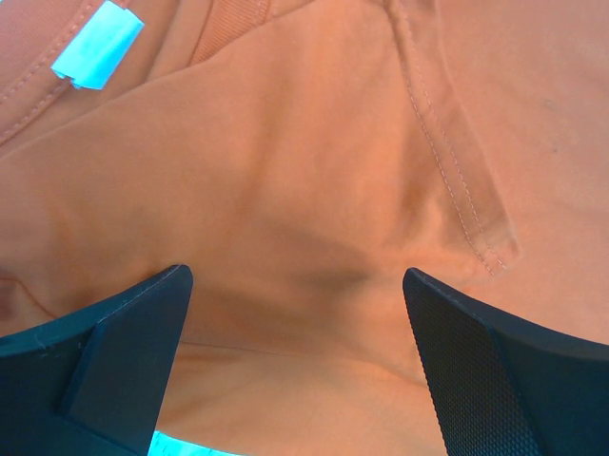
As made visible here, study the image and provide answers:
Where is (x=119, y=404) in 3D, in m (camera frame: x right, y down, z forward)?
(-0.045, 0.044, 0.094)

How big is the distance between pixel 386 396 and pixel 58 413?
0.159 m

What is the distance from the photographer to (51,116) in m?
0.122

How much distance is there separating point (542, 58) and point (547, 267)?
4.30 inches

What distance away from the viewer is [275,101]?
0.142 m

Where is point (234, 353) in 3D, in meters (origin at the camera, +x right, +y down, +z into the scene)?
(-0.028, 0.054, 0.165)

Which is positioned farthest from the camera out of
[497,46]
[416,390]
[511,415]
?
[416,390]

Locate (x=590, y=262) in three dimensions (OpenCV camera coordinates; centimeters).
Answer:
(17.1, 1.8, 21.5)

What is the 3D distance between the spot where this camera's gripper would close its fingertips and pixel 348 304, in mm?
33

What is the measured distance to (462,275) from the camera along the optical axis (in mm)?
189

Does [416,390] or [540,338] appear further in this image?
[416,390]

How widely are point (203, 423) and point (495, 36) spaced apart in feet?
0.713

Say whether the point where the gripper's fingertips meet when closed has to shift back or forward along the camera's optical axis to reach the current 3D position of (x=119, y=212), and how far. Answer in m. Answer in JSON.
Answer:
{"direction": "back", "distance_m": 0.018}

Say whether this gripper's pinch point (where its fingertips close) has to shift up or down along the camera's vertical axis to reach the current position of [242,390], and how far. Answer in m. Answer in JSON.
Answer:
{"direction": "down", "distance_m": 0.054}

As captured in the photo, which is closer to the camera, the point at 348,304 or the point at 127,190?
the point at 127,190

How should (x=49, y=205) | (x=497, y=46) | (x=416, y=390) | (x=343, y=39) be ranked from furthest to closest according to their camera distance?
1. (x=416, y=390)
2. (x=497, y=46)
3. (x=343, y=39)
4. (x=49, y=205)

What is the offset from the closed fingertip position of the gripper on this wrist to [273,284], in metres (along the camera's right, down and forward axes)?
(-0.008, 0.004, 0.007)

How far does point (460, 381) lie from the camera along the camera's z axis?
0.098m

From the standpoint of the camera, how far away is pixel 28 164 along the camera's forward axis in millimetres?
121

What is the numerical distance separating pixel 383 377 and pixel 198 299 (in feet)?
0.337

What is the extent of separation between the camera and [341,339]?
17.2cm

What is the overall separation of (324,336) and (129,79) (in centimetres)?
13.0

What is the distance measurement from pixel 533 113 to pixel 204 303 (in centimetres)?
18.1

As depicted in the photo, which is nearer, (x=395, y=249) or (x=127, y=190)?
(x=127, y=190)

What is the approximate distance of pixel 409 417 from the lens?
0.645ft

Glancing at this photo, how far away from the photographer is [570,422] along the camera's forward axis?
6.0cm

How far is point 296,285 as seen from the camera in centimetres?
15.9
